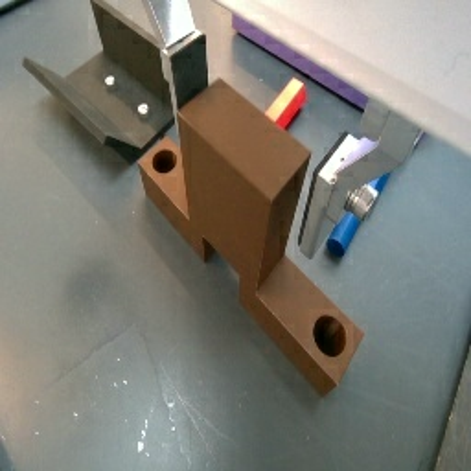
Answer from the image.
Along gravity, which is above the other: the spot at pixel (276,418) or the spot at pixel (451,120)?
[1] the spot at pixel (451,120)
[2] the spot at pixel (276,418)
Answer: [1] the spot at pixel (451,120)
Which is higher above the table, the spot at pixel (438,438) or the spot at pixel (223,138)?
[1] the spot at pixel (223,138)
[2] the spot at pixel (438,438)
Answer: [1] the spot at pixel (223,138)
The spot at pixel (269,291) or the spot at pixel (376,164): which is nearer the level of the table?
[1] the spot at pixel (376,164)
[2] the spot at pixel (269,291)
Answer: [2] the spot at pixel (269,291)
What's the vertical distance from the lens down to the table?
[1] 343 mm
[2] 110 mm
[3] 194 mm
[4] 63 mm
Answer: [3] 194 mm
